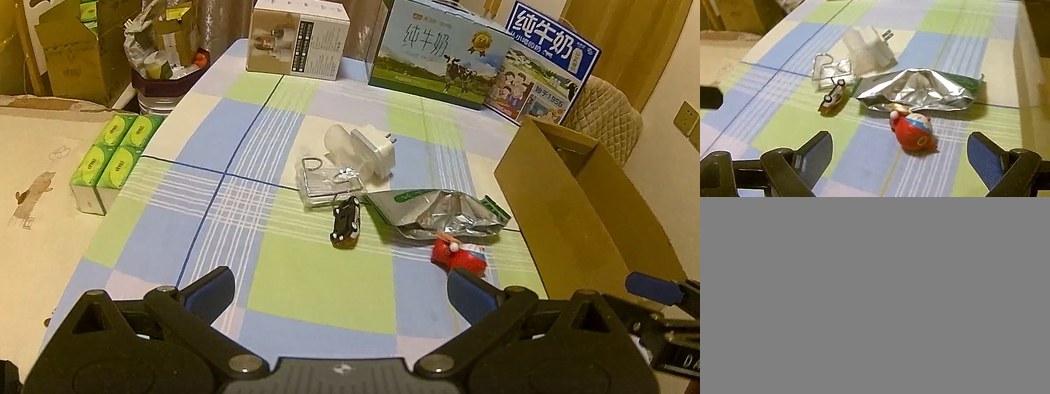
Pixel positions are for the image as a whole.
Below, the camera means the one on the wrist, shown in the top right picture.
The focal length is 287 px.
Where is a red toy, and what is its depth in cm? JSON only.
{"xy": [914, 129], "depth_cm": 32.8}
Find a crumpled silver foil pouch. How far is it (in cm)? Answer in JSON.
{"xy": [920, 91], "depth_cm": 39.8}
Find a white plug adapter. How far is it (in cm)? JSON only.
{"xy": [873, 48], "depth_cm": 45.7}
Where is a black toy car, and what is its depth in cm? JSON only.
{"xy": [832, 96], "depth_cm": 41.1}
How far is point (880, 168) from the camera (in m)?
0.335
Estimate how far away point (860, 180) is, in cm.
32.1
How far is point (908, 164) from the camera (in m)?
0.334
